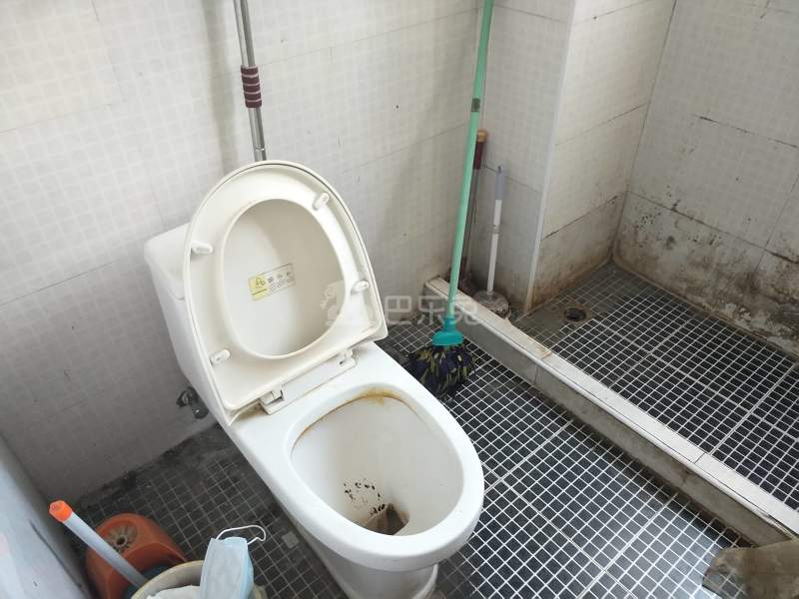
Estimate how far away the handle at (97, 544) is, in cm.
104.8
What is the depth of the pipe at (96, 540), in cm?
104.8
